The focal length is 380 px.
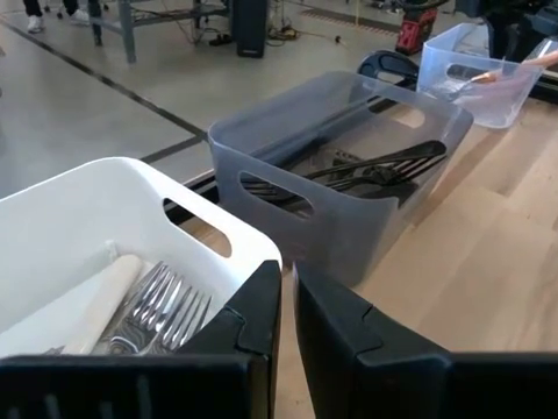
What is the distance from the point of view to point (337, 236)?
0.231 m

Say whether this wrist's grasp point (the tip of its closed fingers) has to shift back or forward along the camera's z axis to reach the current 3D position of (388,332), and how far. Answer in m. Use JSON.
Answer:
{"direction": "back", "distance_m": 0.044}

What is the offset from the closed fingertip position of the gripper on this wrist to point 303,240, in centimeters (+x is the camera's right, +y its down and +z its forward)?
(1.3, 0.0, 14.0)

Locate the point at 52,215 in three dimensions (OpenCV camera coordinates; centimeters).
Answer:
(-12.9, 0.4, 20.6)

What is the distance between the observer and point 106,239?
244 mm

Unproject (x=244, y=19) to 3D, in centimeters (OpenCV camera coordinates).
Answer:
(-32.0, -174.7, 344.9)

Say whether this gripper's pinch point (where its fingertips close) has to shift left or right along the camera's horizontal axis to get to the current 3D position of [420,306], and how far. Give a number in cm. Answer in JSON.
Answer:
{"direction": "right", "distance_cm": 9.3}

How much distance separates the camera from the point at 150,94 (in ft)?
8.808

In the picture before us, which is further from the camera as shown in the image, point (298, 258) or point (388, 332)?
point (298, 258)

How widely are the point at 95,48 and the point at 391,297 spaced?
3927mm

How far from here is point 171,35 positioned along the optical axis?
3.816m

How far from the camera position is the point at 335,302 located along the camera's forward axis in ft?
0.256

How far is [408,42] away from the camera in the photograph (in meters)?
3.539

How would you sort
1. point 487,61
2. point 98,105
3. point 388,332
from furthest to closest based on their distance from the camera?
point 98,105 > point 487,61 > point 388,332

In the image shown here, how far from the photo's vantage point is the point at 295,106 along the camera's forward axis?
0.354m

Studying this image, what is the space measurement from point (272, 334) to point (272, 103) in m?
0.283

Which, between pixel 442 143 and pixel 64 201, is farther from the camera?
pixel 442 143

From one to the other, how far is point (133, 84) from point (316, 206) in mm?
2989

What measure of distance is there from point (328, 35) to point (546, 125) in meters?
4.144

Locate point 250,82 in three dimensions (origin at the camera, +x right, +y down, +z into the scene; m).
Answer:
(-0.235, -1.026, 3.037)

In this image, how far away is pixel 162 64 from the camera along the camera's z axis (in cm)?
322.1

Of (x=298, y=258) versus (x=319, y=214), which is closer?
(x=319, y=214)

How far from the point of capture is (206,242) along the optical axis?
0.946 ft

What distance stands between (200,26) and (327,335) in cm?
434.0

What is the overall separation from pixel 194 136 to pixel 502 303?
2142mm

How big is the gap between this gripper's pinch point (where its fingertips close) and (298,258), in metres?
0.158

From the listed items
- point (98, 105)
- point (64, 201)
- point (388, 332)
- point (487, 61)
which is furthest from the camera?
point (98, 105)
